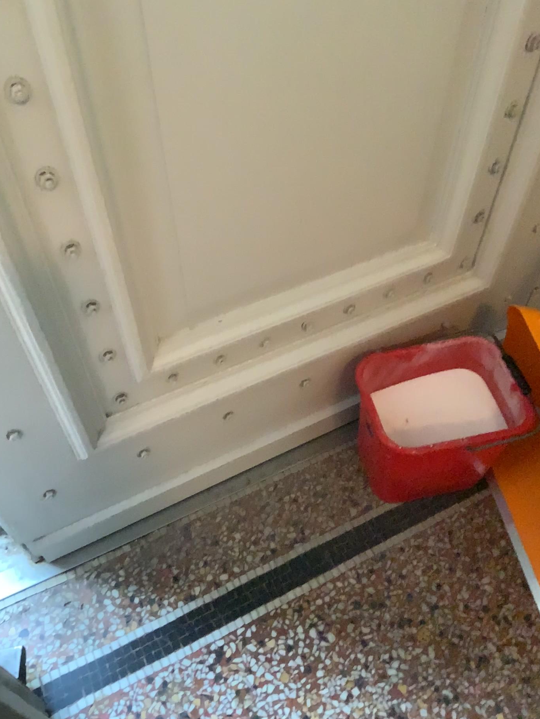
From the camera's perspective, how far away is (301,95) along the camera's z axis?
80 centimetres

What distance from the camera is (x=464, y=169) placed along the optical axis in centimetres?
103

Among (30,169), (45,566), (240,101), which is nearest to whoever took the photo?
(30,169)

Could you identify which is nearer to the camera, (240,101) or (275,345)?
(240,101)

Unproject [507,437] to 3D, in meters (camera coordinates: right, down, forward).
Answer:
(0.43, 0.14, 1.14)

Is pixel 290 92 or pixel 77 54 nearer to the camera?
pixel 77 54

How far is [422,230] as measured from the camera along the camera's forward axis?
1.13 metres

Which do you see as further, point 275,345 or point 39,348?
point 275,345

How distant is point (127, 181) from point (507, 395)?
813 millimetres

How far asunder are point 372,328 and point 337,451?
33cm

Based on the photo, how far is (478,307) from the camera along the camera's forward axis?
1426 millimetres

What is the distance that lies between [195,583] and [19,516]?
36 cm

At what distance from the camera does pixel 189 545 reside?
1277 millimetres

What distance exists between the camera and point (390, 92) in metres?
0.86

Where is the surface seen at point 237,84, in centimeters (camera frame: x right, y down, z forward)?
(-4, -33, 74)

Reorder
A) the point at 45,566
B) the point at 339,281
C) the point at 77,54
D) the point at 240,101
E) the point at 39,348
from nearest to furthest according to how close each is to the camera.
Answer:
1. the point at 77,54
2. the point at 240,101
3. the point at 39,348
4. the point at 339,281
5. the point at 45,566

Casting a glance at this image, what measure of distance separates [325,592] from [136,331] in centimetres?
64

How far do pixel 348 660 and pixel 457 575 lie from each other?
27 cm

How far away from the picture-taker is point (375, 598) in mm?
1200

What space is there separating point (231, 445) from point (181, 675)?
0.43 metres

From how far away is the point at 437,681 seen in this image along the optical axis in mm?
1113

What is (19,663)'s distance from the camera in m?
1.13

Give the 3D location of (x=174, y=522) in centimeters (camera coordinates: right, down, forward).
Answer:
(-20, 34, 131)
